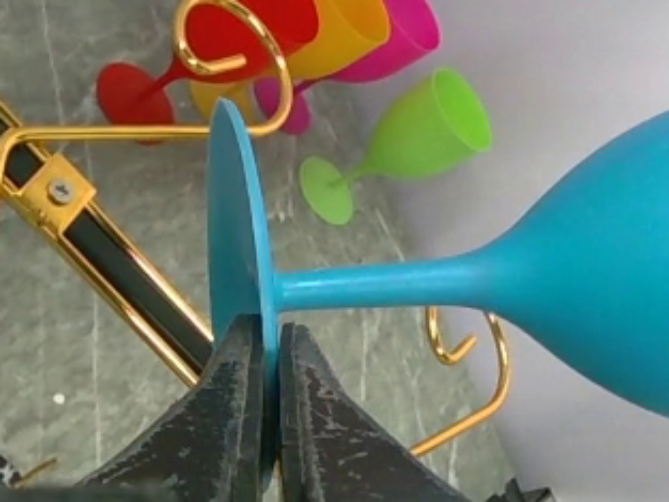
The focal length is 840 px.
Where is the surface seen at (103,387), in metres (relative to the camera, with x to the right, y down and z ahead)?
(-0.152, 0.090, 0.543)

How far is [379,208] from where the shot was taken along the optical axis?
2.930 ft

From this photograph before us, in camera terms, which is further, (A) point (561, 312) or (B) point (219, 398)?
(A) point (561, 312)

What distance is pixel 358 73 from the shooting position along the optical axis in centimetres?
75.6

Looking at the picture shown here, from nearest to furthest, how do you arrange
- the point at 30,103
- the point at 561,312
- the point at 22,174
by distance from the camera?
the point at 561,312, the point at 22,174, the point at 30,103

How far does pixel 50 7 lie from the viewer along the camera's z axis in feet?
2.11

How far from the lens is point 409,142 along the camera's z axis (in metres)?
0.73

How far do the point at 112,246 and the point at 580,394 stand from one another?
74.5 centimetres

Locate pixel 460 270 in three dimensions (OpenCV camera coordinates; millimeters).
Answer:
(26, 4, 174)

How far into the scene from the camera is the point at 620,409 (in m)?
0.86

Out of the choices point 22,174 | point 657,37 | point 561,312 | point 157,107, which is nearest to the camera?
point 561,312

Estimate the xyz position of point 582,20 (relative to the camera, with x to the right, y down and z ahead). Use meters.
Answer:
(0.241, -0.225, 0.824)

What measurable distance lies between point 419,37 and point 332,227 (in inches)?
7.70

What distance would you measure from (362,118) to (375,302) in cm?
81.1

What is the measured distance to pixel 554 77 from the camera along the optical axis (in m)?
0.85

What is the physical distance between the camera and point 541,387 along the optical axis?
90.9cm

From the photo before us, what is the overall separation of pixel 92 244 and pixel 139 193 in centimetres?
42.3

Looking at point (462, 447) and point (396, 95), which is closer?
point (462, 447)

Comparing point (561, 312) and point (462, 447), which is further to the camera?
point (462, 447)

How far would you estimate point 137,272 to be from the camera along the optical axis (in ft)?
0.76

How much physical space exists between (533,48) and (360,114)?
0.21 meters

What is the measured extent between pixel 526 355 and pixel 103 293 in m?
0.75

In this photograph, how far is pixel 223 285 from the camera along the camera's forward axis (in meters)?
0.18
